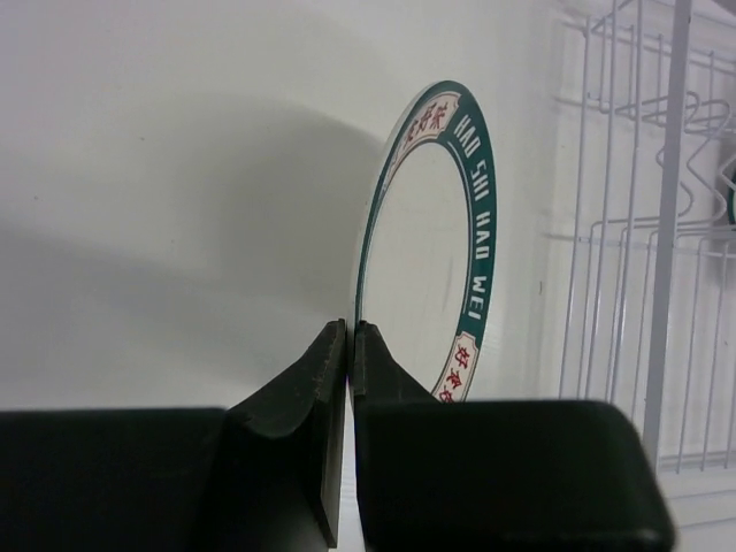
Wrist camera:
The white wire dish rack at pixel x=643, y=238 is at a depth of 391 mm.
